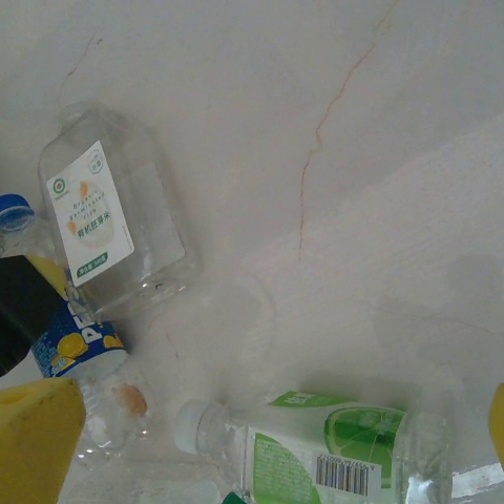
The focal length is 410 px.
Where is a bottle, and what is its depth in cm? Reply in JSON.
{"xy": [125, 249], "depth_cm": 27.0}
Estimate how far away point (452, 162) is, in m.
0.238
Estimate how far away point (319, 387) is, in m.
0.263
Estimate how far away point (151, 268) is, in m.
0.269
